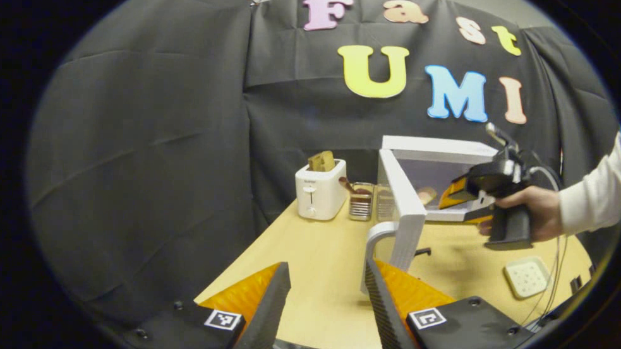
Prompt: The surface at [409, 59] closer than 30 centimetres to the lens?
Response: No.

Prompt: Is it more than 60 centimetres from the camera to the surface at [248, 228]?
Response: Yes.

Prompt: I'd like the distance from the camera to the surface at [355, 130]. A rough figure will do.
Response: 92 centimetres.

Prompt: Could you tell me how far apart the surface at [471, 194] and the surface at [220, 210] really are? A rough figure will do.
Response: 93 centimetres.

